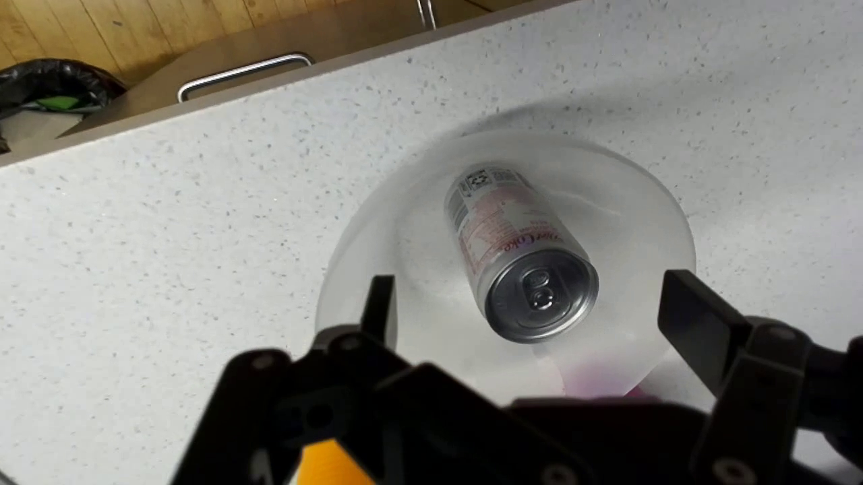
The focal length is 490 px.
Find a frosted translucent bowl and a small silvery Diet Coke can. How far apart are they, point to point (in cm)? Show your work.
Frosted translucent bowl: pixel (358, 249), depth ≈ 23.3 cm
Small silvery Diet Coke can: pixel (519, 249), depth ≈ 21.4 cm
Gap across the image ≈ 7.3 cm
Depth gap = 23.3 - 21.4 = 1.9 cm
Straight-line distance = sqrt(gap across the image^2 + depth gap^2) = sqrt(7.3^2 + 1.9^2) = 7.5 cm
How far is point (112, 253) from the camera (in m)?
0.295
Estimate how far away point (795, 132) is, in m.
0.325
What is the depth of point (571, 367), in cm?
32.4
